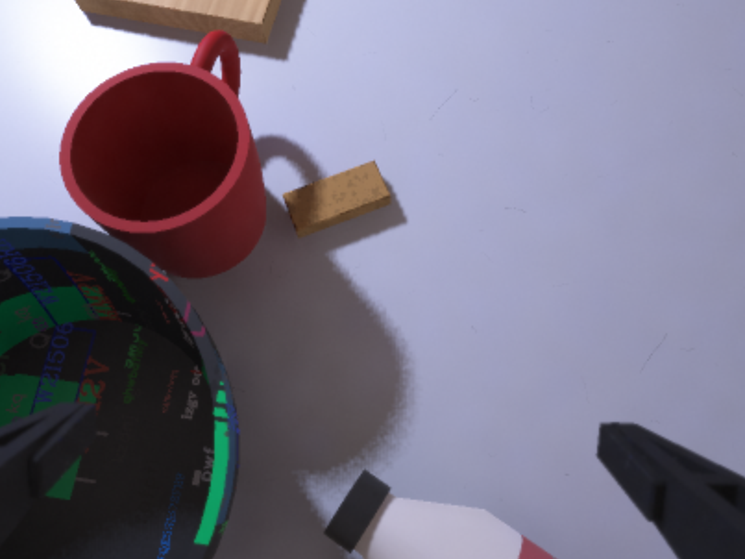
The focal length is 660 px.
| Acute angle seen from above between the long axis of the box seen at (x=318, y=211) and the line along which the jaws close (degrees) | 23 |
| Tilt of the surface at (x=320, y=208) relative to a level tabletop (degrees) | 1 |
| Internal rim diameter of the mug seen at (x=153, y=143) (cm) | 7.1 |
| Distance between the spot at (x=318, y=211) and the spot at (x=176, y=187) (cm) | 7.9 |
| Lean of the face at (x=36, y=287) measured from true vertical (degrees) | 12 |
